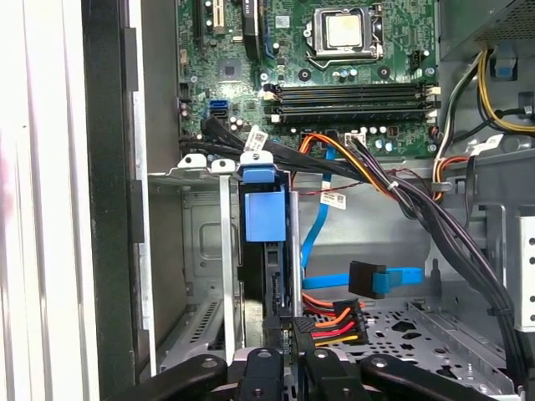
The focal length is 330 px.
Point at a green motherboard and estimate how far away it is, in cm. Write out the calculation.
Position in the image: (218, 70)
Endpoints: (179, 78), (436, 78)
Size in the image = 436 - 179 = 257 px
True size: about 24.6 cm
Depth = focal length * true size / size in the image = 330 * 24.6 / 257 = 31.6 cm
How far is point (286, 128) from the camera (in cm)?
31.5
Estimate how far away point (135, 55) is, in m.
0.165
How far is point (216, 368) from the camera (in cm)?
10.4
